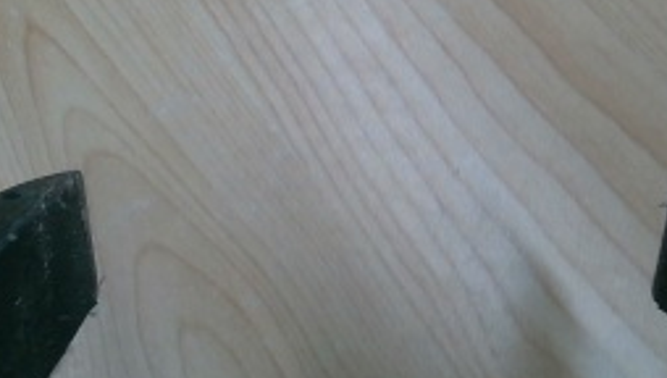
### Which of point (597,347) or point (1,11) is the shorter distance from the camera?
point (597,347)

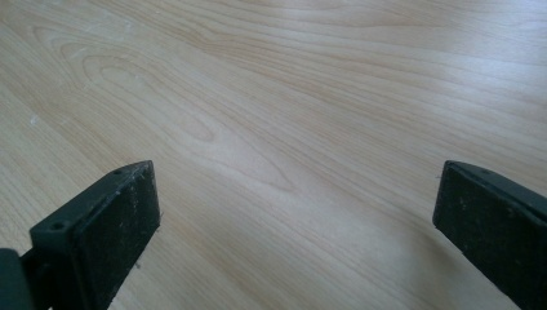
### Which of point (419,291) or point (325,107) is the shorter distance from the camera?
point (419,291)

